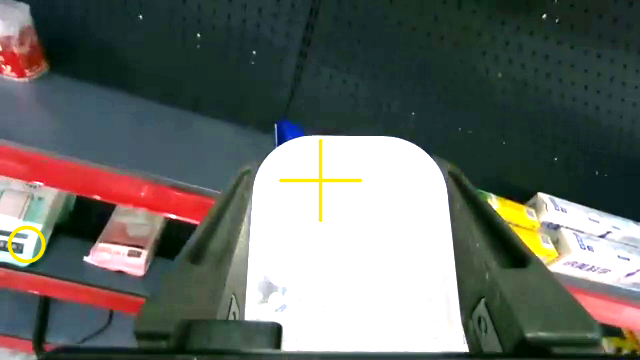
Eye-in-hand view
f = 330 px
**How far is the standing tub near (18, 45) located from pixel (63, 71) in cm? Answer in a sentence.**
The Euclidean distance from the standing tub near (18, 45) to pixel (63, 71) measures 6.6 centimeters.

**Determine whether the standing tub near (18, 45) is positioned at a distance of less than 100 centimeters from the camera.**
Yes

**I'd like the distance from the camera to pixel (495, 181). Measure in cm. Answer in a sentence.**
From where the picture was taken, pixel (495, 181) is about 71.5 centimeters away.

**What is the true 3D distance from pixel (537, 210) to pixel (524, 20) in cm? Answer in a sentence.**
The segment joining pixel (537, 210) and pixel (524, 20) has a length of 29.3 centimeters.

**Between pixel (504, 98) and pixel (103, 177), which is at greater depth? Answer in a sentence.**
Seen from the camera, of pixel (504, 98) and pixel (103, 177) the further one is pixel (504, 98).

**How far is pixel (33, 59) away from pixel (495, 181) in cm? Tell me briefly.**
The estimated distance from pixel (495, 181) to pixel (33, 59) is 84.2 centimeters.

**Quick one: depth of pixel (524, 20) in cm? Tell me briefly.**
Looking through the camera, pixel (524, 20) is about 49.9 centimeters away.

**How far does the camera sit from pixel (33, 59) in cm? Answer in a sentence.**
From the viewpoint of this photo, pixel (33, 59) is 44.9 centimeters away.

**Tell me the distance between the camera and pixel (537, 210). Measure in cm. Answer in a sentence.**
Seen from the camera, pixel (537, 210) lies at a depth of 49.4 centimeters.

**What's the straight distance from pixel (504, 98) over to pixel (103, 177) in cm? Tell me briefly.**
Going straight from pixel (504, 98) to pixel (103, 177) covers 64.6 centimeters.

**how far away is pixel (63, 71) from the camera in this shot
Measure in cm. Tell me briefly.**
Judging by eye, pixel (63, 71) is 48.5 centimeters from the camera.

